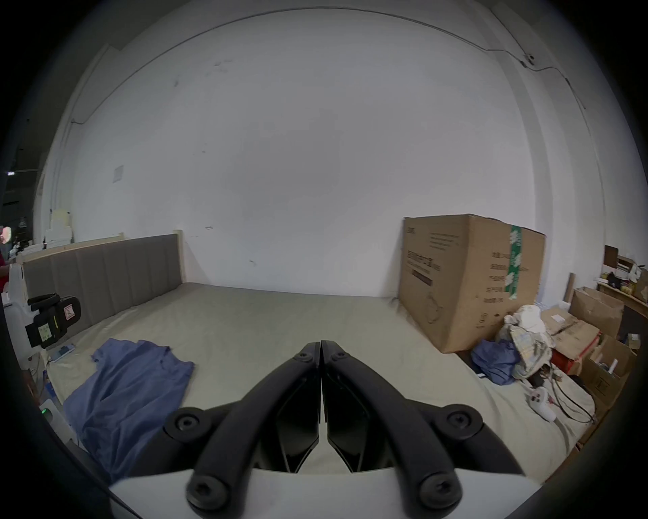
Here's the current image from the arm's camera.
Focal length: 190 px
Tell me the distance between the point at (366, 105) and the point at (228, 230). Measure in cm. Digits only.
121.8

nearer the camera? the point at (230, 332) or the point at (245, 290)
point at (230, 332)

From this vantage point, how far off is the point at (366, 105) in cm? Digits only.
95.7

